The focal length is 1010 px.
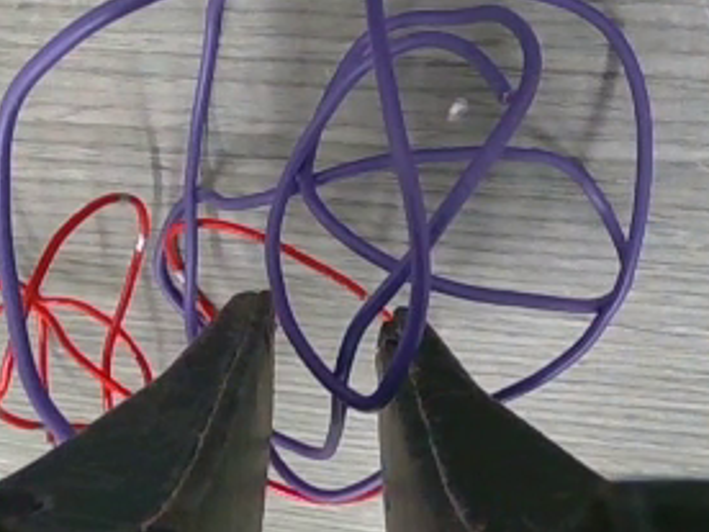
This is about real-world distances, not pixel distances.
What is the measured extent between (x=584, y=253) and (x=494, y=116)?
2.7 cm

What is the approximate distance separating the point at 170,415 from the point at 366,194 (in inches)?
2.66

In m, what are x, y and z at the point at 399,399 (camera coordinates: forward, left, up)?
(0.107, -0.005, -0.014)

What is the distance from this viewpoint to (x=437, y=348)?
0.402 ft

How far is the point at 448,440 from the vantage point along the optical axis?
92mm

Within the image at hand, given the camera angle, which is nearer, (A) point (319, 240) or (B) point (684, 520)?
(B) point (684, 520)

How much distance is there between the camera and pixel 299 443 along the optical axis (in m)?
0.192

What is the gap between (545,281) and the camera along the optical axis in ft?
0.530

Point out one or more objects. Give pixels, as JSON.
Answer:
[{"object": "purple-blue cable", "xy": [504, 114]}]

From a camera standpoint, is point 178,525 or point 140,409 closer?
point 178,525

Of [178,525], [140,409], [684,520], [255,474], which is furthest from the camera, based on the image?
[255,474]

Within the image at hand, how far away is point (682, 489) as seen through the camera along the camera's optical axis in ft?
0.118

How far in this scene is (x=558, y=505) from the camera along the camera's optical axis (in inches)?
3.03

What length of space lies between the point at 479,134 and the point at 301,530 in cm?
9.8

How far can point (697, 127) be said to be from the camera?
0.464ft

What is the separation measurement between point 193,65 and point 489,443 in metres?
0.082

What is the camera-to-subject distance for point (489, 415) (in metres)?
0.099

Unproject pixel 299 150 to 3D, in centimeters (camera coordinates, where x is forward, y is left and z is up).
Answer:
(15.4, 0.8, 1.8)
